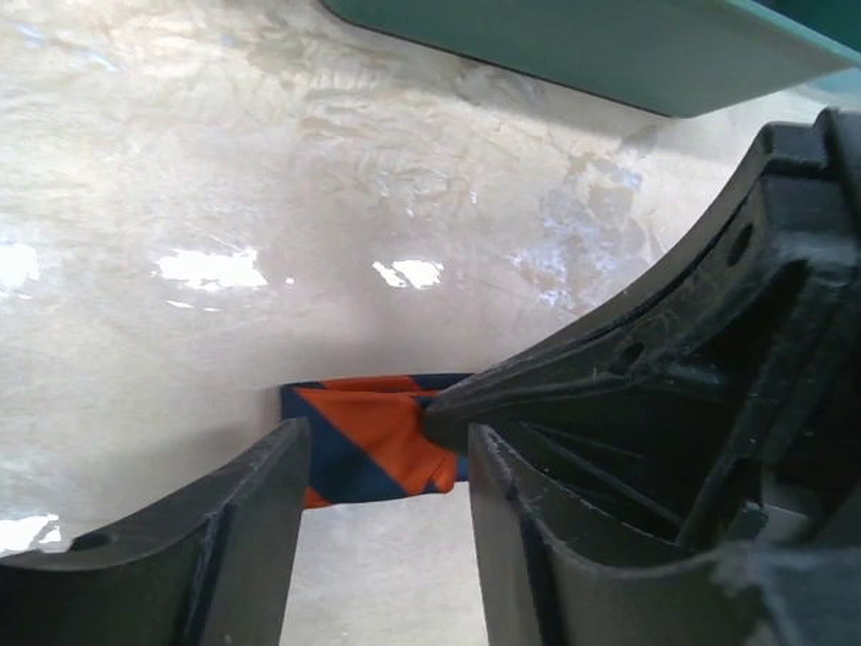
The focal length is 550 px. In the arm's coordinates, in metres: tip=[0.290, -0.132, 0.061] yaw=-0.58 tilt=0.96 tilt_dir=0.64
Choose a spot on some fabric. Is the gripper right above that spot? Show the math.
Fabric: at (372, 455)
Going straight down, the gripper lands at: (352, 424)
Error right in the picture ≈ 0.007 m
Error up in the picture ≈ -0.010 m
Picture right, in the arm's axes = (cos(yaw), sin(yaw)) = (cos(-0.58), sin(-0.58)) = (0.836, -0.548)
Picture up, in the arm's axes = (-sin(yaw), cos(yaw)) = (0.548, 0.836)
Move = error right × picture right + error up × picture up = 0.007 × (0.836, -0.548) + (-0.010) × (0.548, 0.836) = (0.000, -0.012) m
Target = tip + move = (0.290, -0.132) + (0.000, -0.012) = (0.290, -0.144) m
Distance to move = √(0.000² + (-0.012)²) = 0.012 m
Lined up (within 0.02 m)? 0.012 < 0.02, so yes
